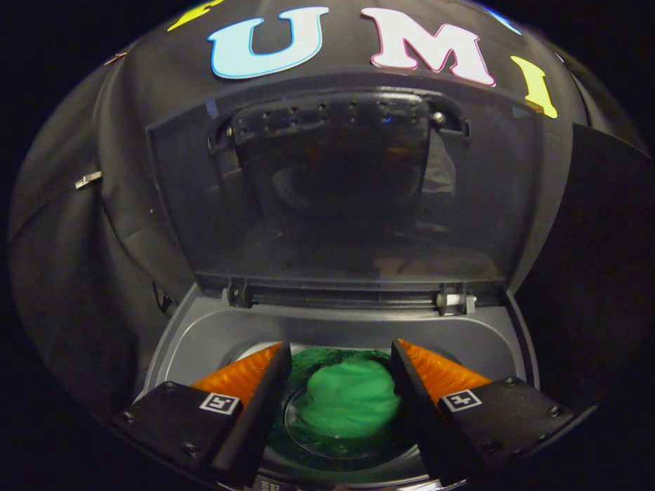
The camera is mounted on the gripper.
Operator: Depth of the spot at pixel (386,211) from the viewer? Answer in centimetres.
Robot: Maybe 17.0 centimetres.
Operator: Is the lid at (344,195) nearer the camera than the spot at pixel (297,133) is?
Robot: No.
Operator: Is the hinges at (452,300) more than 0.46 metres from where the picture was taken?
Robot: No.
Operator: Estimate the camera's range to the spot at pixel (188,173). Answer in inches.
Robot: That's 6.7 inches.
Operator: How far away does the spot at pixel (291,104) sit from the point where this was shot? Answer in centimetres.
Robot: It's 13.1 centimetres away.
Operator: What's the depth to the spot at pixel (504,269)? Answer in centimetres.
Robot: Close to 17.6 centimetres.
